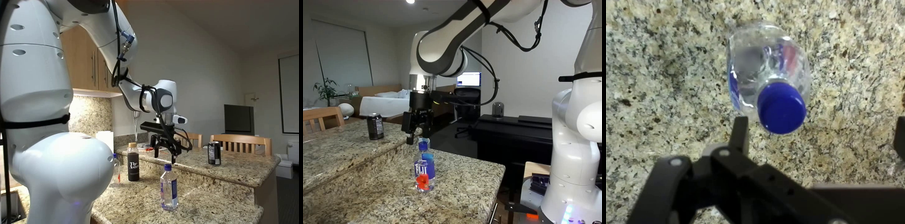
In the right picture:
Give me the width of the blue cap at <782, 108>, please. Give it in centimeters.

It's about 2.9 centimeters across.

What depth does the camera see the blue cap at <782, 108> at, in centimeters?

It's 16.4 centimeters away.

